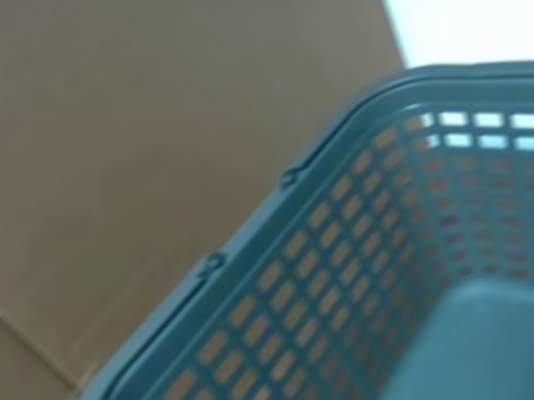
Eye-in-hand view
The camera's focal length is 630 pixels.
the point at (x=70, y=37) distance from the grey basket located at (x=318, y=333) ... 312 millimetres
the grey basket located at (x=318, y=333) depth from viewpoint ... 532 millimetres
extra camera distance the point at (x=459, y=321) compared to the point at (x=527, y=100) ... 154 millimetres
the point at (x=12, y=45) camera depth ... 501 millimetres
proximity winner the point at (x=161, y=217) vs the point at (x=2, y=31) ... The point at (x=2, y=31)
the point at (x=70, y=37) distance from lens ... 532 millimetres
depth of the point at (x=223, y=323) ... 454 millimetres
